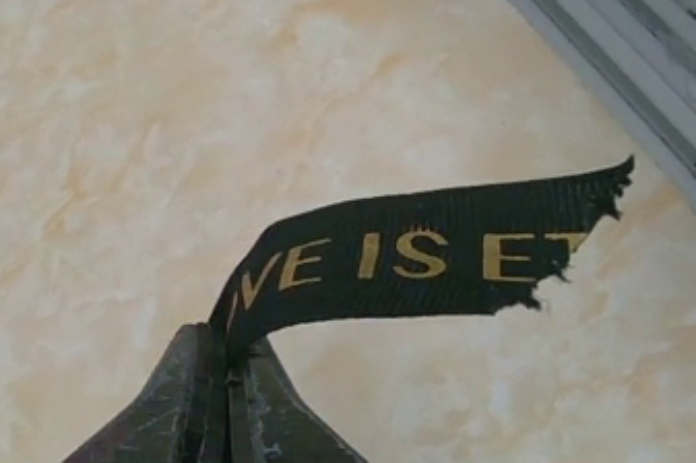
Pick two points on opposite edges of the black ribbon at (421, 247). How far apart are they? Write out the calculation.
Real span: about 1.9 cm
Edges: (413, 194), (433, 314)
Span in the image = sqrt((433 - 413)^2 + (314 - 194)^2) = 122 px
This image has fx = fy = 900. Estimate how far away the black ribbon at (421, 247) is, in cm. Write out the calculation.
Distance = focal length * real span / span in the image = 900 * 1.9 / 122 = 14.0 cm
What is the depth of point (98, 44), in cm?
49.1
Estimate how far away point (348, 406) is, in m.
0.355
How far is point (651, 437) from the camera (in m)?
0.306
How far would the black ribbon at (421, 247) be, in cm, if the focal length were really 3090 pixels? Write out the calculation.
Distance = focal length * real span / span in the image = 3090 * 1.9 / 122 = 48.1 cm
